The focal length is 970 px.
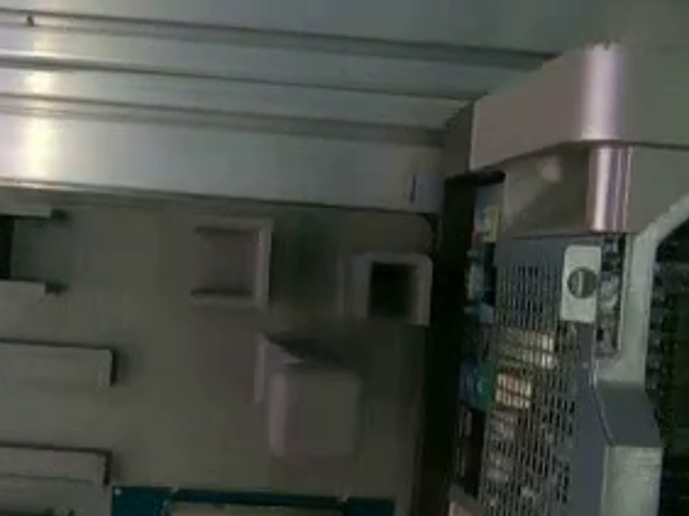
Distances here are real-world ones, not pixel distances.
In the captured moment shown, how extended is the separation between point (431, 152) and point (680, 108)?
0.566 feet

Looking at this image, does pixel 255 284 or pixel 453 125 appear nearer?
pixel 255 284

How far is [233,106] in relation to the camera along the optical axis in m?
0.45

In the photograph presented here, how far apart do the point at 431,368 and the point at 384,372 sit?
0.069 feet

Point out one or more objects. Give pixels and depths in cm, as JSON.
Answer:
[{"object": "grey tray", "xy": [142, 309], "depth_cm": 43.7}]

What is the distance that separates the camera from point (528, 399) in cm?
36.7

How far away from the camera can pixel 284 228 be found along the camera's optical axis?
44.9 centimetres

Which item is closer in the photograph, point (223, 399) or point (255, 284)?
point (255, 284)

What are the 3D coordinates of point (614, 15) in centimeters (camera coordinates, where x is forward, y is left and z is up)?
(48.2, -12.5, 11.4)

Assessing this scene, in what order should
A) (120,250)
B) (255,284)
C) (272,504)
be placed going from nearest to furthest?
(272,504)
(255,284)
(120,250)

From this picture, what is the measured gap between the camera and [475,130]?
0.41 metres

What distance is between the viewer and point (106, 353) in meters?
0.42

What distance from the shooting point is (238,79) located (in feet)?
1.48

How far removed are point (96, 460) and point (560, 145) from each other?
0.24 metres

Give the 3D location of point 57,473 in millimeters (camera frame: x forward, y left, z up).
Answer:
(419, 128, -96)

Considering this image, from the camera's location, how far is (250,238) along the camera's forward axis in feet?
1.40

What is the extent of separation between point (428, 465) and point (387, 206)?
0.396 feet

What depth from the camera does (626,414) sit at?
309 millimetres
